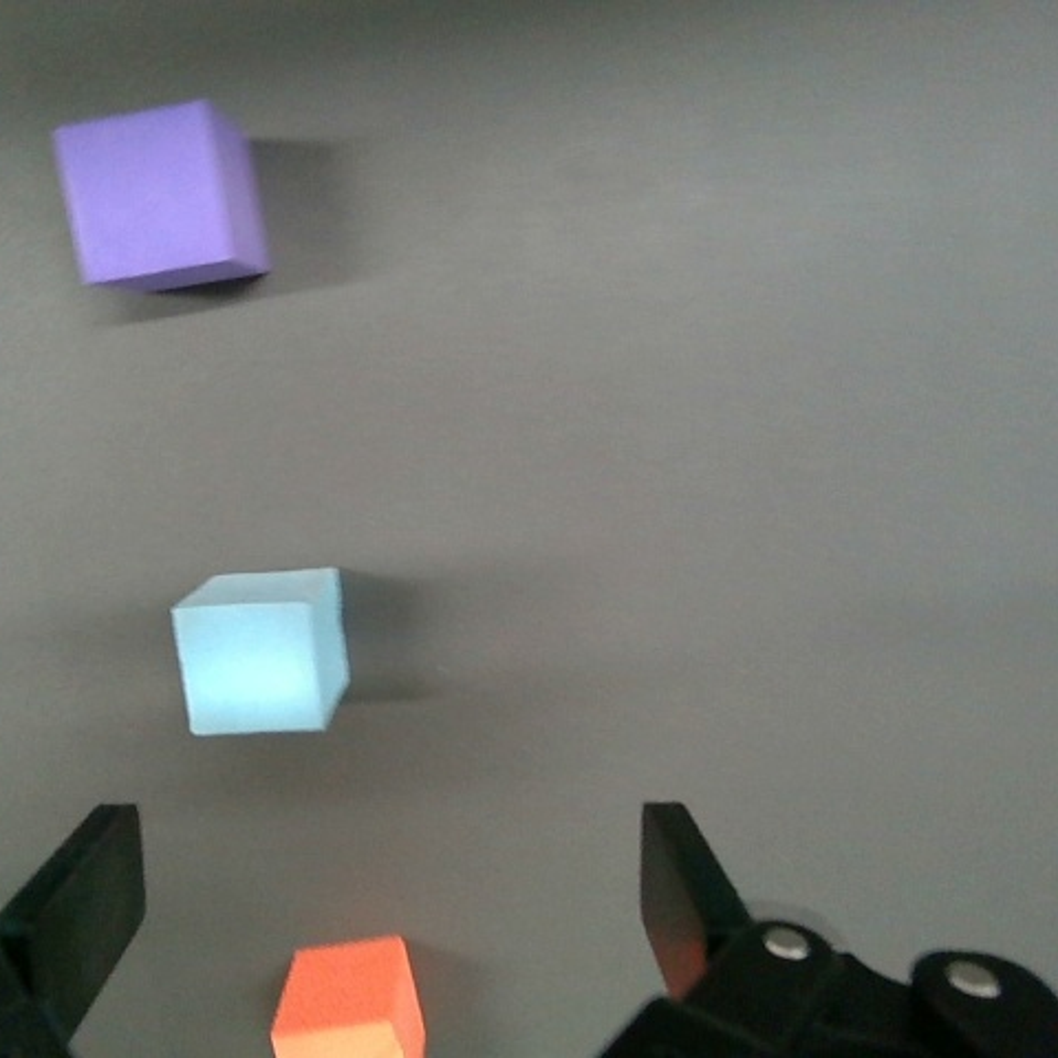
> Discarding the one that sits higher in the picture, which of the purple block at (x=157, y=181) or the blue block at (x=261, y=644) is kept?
the blue block
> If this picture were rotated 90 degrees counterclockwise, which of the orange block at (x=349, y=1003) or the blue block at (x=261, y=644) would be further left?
the blue block
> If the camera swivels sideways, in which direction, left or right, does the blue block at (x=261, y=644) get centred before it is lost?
left
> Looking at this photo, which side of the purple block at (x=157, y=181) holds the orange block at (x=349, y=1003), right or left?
right
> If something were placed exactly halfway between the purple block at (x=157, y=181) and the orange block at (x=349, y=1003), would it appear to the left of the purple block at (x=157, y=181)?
no
